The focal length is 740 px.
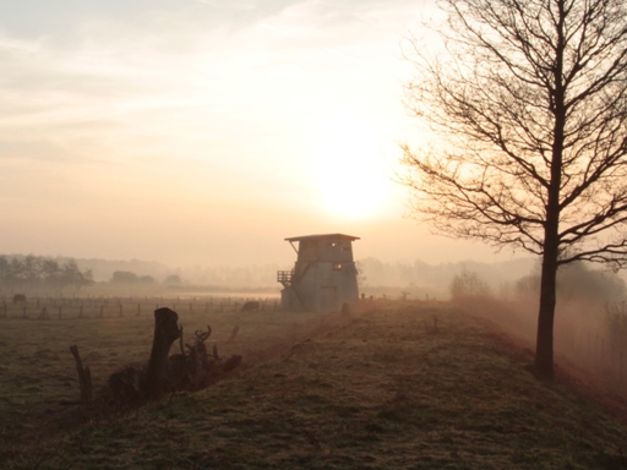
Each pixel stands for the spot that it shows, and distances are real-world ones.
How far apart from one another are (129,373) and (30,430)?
3050 mm

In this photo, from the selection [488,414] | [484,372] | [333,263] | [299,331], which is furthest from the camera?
[333,263]

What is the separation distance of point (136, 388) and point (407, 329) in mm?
11524

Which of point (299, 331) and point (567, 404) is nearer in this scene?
point (567, 404)

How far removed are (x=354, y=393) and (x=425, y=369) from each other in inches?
125

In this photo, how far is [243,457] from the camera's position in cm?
1072

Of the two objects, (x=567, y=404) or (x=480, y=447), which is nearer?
(x=480, y=447)

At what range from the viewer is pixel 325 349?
2180 cm

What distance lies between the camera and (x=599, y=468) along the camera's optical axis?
11.4 meters

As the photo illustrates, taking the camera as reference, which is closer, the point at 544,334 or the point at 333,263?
the point at 544,334

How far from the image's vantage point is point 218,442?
1143 cm

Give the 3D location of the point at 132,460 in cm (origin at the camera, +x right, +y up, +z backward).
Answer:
(-266, -333, -1061)

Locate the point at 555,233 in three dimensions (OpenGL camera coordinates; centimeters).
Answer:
(562, 2, -1798)

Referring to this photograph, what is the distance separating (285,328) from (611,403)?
24.9 metres

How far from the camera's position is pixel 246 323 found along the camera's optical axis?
46762 mm

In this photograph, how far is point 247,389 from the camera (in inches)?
614

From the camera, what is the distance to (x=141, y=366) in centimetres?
2037

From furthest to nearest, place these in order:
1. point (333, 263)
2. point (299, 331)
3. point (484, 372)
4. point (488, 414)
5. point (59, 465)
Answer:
point (333, 263)
point (299, 331)
point (484, 372)
point (488, 414)
point (59, 465)

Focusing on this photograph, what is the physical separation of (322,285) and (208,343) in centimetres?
2721

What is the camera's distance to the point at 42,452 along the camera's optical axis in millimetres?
11444

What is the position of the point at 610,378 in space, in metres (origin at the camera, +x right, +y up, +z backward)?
(10.62, -5.22, -27.73)

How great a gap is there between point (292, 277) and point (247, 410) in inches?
1933

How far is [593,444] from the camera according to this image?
12.8 metres
